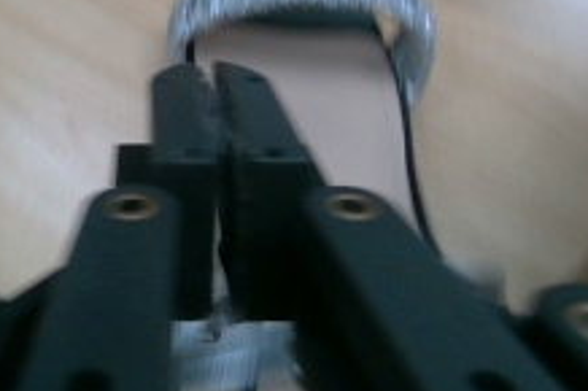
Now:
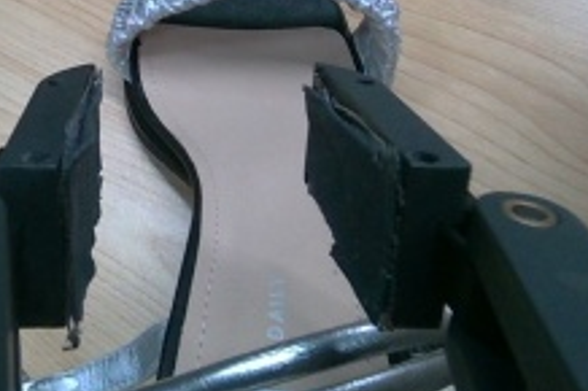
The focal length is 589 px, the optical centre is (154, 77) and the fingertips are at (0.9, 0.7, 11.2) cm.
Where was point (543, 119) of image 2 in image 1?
[550, 129]
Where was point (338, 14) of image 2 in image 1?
[373, 25]
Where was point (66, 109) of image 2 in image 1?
[189, 106]
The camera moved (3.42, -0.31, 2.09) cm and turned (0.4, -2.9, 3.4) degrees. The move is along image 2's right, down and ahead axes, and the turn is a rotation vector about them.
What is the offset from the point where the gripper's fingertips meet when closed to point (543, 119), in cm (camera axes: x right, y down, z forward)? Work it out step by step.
Match in image 1: (550, 129)
Lens distortion: small
Corrected for the turn = (550, 129) rotated by (-0.4, 2.9, -3.4) degrees = (598, 110)
Shift in x = 598 − 543 = 55 px
Pixels from centre = 598 − 154 = 444 px
Depth = (focal length × move right − pixels from centre × move ahead) / shift = (589 × 3.42 − 444 × 2.09) / 55 = (2014.38 − 927.96) / 55 = 1086.42 / 55 = 19.8 cm
Right of the camera ≈ 13.2 cm
Down from the camera ≈ 1.4 cm
Offset = (right, down, depth) − fingertips = (13.2, 1.4, 19.8) − (0.9, 0.7, 11.2) = (12.3, 0.7, 8.6) cm
Is that point where the fingertips would close? no
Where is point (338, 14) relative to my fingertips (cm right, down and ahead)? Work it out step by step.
Match in image 1: (373, 25)
Lens distortion: small
Corrected for the turn = (373, 25) rotated by (-0.4, 2.9, -3.4) degrees = (404, 14)
Shift in x = 404 − 338 = 66 px
Pixels from centre = 404 − 154 = 250 px
Depth = (focal length × move right − pixels from centre × move ahead) / shift = (589 × 3.42 − 250 × 2.09) / 66 = (2014.38 − 522.5) / 66 = 1491.88 / 66 = 22.6 cm
Right of the camera = (x − centre x) × depth / focal length = (338 − 154) × 22.6 / 589 = 7.1 cm
Down from the camera = (y − centre y) × depth / focal length = (14 − 77) × 22.6 / 589 = -2.4 cm
Offset = (right, down, depth) − fingertips = (7.1, -2.4, 22.6) − (0.9, 0.7, 11.2) = (6.2, -3.1, 11.4) cm
Is that point where the fingertips would close? no
